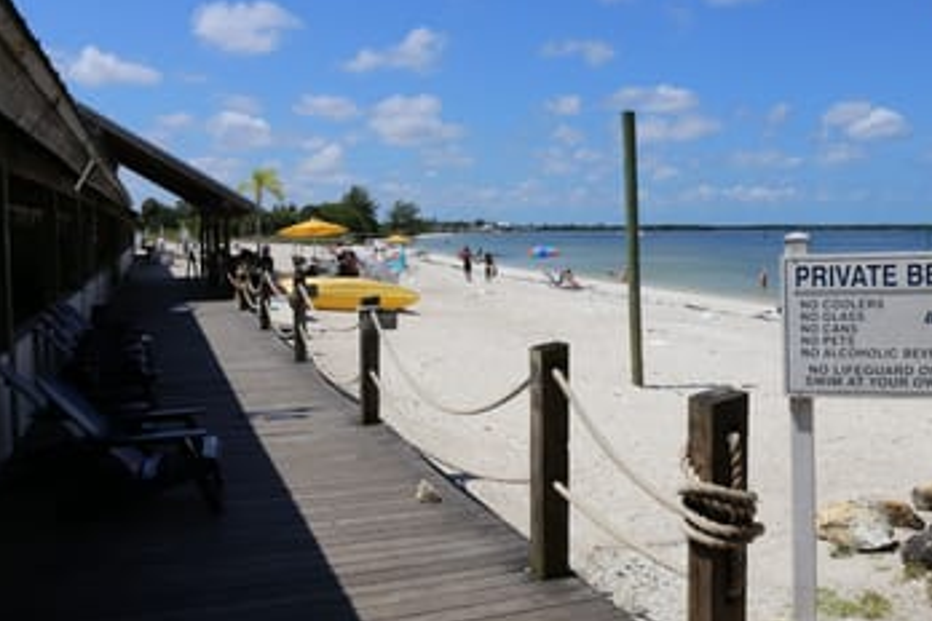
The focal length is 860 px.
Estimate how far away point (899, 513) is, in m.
6.141
